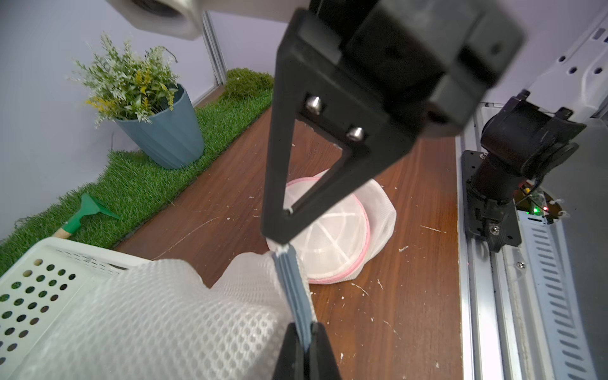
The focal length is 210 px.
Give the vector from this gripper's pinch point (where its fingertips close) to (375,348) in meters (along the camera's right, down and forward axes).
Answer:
(0.085, 0.110, 0.163)

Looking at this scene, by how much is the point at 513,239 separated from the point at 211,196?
50.9 centimetres

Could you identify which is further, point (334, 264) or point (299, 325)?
point (334, 264)

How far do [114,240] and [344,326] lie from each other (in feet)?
1.313

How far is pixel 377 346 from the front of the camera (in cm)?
25.9

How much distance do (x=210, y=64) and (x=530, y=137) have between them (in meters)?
0.775

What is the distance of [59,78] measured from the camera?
39.1 centimetres

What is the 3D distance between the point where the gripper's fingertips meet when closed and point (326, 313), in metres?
0.209

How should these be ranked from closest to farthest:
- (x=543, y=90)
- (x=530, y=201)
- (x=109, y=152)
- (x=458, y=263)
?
1. (x=543, y=90)
2. (x=458, y=263)
3. (x=530, y=201)
4. (x=109, y=152)

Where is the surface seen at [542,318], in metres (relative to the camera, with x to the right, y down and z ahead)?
(0.298, 0.130, 0.265)

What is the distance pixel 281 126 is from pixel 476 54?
0.068 meters

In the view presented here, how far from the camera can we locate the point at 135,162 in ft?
1.504

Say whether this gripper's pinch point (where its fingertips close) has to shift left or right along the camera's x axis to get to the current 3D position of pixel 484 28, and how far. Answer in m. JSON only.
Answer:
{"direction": "right", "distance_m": 0.051}

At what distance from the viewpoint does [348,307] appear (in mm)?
289

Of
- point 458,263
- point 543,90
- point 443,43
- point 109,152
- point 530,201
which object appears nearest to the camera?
point 443,43

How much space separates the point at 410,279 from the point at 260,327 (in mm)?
279

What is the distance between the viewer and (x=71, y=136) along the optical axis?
0.425 meters

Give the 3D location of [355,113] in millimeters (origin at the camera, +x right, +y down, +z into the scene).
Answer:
(21, -36, 88)

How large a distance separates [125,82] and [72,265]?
0.275m

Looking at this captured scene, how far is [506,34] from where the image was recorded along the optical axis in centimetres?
6.2

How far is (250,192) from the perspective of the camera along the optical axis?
0.423m

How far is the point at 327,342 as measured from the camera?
0.264 ft

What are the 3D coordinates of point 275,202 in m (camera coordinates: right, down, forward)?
(-0.014, -0.002, 0.107)

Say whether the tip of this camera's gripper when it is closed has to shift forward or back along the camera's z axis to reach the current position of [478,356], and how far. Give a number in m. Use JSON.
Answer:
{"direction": "forward", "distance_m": 0.155}

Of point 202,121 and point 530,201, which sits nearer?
point 530,201

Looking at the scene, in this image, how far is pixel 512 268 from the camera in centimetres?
30.1

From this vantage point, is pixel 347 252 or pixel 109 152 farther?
pixel 109 152
